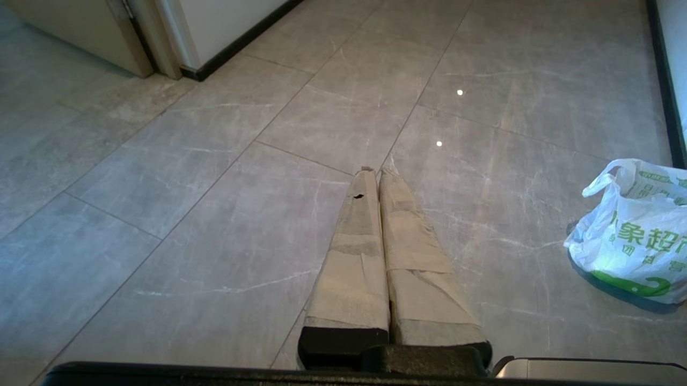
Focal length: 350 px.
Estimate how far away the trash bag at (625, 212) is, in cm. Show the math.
Real size ≈ 29.6 cm
Edge pixels: (625, 158), (625, 290)
Apparent size = 290 − 158 = 132 px
Distance = focal length × real size / apparent size = 350 × 29.6 / 132 = 78.5 cm
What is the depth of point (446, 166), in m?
1.074
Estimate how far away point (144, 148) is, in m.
1.101
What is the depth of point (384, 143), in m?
1.135
